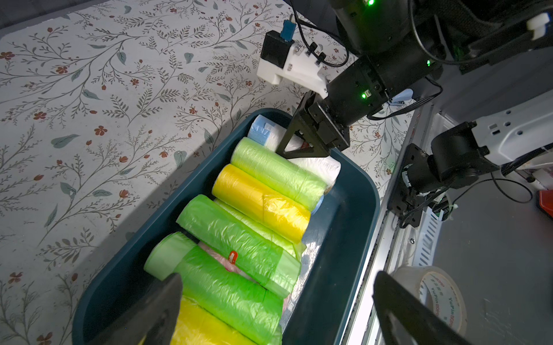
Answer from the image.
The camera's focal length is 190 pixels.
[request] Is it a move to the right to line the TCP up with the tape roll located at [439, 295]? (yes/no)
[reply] yes
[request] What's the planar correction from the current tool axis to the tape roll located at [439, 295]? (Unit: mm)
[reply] 279 mm right; 237 mm down
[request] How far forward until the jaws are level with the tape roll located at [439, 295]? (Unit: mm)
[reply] about 142 mm
